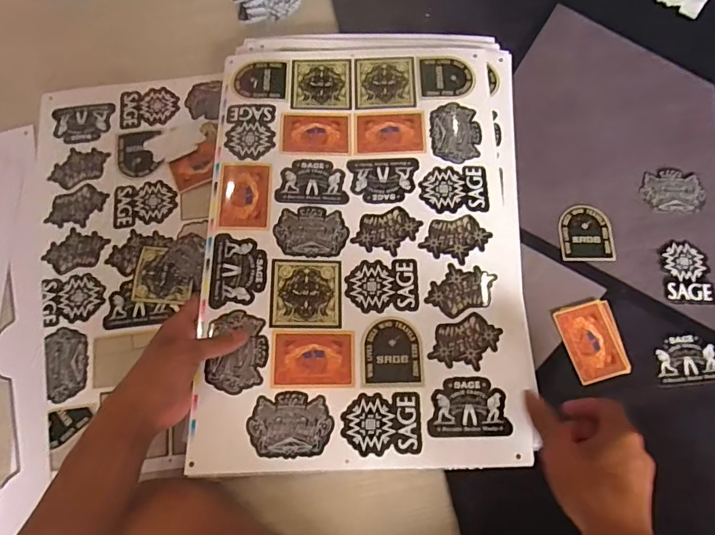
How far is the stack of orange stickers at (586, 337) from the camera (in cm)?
50.6
